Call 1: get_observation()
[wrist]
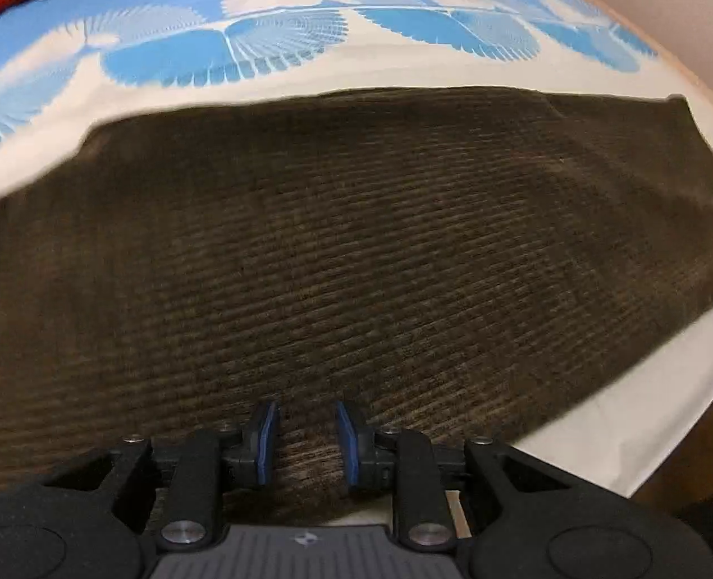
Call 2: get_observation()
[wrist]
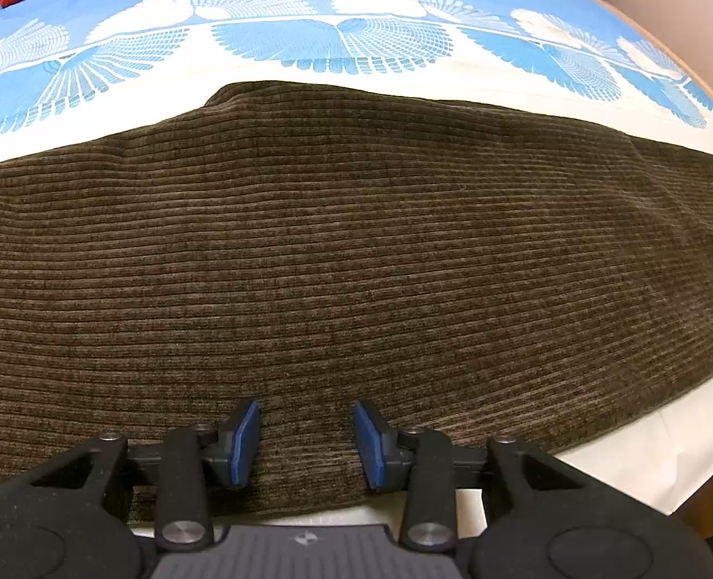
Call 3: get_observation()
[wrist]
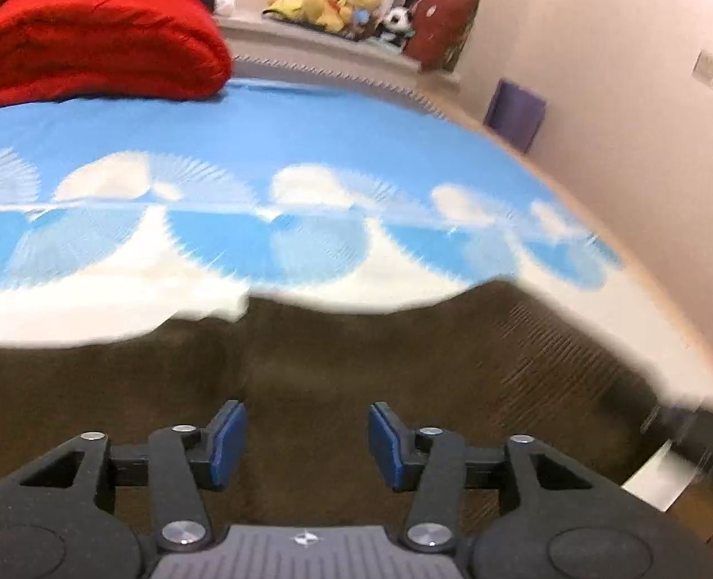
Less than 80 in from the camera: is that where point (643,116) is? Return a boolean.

True

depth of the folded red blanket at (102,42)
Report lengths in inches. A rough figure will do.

23 in

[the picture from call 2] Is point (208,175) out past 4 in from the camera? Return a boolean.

True

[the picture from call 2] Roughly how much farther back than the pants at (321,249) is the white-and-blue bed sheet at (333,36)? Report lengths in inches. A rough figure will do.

7 in

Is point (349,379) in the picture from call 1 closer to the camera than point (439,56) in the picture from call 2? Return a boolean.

True

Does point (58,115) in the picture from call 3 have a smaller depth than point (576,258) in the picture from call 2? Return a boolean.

False

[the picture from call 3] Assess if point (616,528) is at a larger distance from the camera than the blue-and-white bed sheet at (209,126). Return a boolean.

False

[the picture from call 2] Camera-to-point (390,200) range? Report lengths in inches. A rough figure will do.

9 in

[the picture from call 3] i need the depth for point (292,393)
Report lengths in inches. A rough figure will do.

11 in

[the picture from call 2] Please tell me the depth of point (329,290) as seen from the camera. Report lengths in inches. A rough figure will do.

7 in

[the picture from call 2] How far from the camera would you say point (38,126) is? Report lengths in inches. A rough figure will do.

10 in

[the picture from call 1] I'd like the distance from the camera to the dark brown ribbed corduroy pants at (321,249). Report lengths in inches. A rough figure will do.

8 in

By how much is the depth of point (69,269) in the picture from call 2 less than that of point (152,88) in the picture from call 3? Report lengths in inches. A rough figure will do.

22 in

